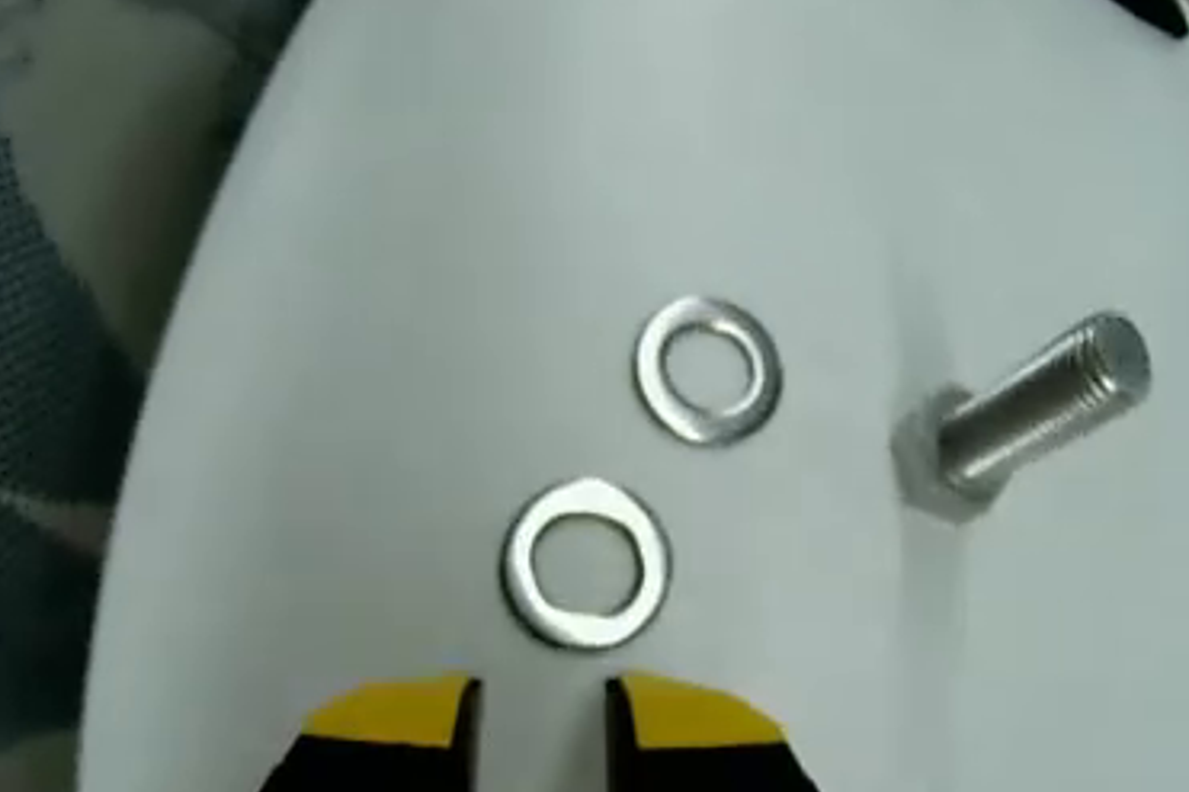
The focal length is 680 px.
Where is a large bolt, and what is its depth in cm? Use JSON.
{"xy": [959, 447], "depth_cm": 12.6}
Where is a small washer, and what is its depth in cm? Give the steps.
Pixel: (581, 498)
Edge pixels: (586, 479), (586, 649)
Apparent span = 649 − 479 = 170 px
True span ≈ 3.5 cm
Depth = focal length × true span / apparent span = 680 × 3.5 / 170 = 14.0 cm
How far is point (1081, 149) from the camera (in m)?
0.191
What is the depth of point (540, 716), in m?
0.124
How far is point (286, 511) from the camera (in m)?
0.139
